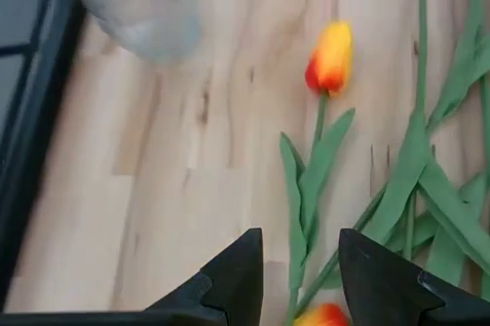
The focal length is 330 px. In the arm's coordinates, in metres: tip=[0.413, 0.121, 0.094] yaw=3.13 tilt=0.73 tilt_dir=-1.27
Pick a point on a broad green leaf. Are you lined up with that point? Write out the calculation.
Broad green leaf: pixel (298, 240)
Going straight down, the gripper lands at: (331, 270)
Error right in the picture ≈ -0.020 m
Error up in the picture ≈ 0.019 m
Picture right, in the arm's axes = (cos(yaw), sin(yaw)) = (cos(3.13), sin(3.13)) = (-1.000, 0.012)
Picture up, in the arm's axes = (-sin(yaw), cos(yaw)) = (-0.012, -1.000)
Move = error right × picture right + error up × picture up = -0.020 × (-1.000, 0.012) + 0.019 × (-0.012, -1.000) = (0.020, -0.019) m
Goal = tip + move = (0.413, 0.121) + (0.020, -0.019) = (0.433, 0.102) m
Length of the move = √(0.020² + (-0.019)²) = 0.028 m
Lined up (within 0.02 m)? 0.028 ≥ 0.02, so no
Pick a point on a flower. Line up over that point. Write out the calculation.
Flower: pixel (330, 65)
Going straight down, the gripper lands at: (331, 270)
Error right in the picture ≈ 0.010 m
Error up in the picture ≈ 0.128 m
Picture right, in the arm's axes = (cos(yaw), sin(yaw)) = (cos(3.13), sin(3.13)) = (-1.000, 0.012)
Picture up, in the arm's axes = (-sin(yaw), cos(yaw)) = (-0.012, -1.000)
Move = error right × picture right + error up × picture up = 0.010 × (-1.000, 0.012) + 0.128 × (-0.012, -1.000) = (-0.012, -0.128) m
Goal = tip + move = (0.413, 0.121) + (-0.012, -0.128) = (0.401, -0.007) m
Length of the move = √((-0.012)² + (-0.128)²) = 0.129 m
Lined up before moving (within 0.02 m)? 0.129 ≥ 0.02, so no
